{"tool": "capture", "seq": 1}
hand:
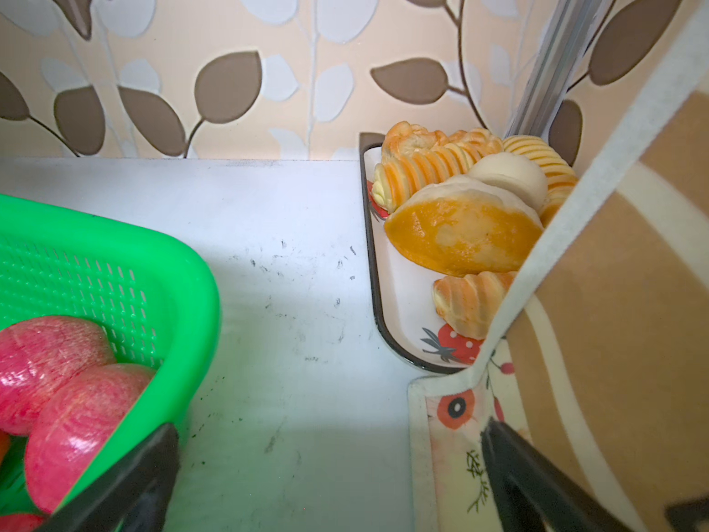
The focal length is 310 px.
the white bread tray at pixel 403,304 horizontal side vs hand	right
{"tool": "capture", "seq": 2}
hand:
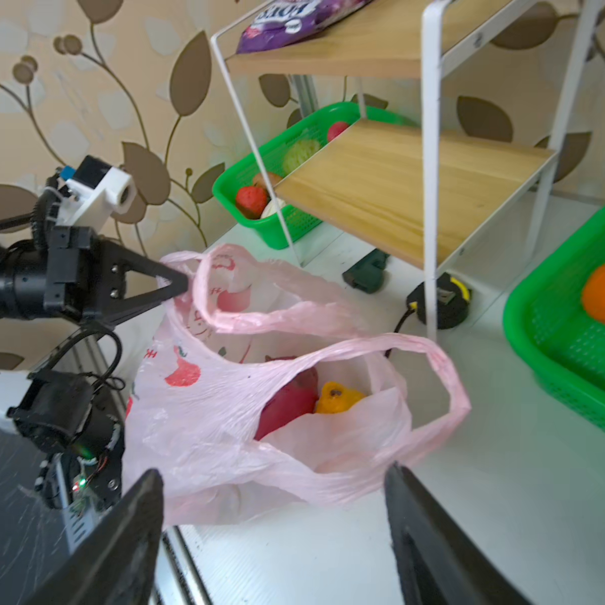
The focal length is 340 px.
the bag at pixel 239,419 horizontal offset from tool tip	left 2.3 centimeters
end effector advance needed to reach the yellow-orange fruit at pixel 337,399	22.1 centimeters
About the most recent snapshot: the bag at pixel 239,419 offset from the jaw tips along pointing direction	11.8 centimeters
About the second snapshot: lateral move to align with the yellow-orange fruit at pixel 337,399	right 7.1 centimeters
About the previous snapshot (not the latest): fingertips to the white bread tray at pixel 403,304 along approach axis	14.9 centimeters
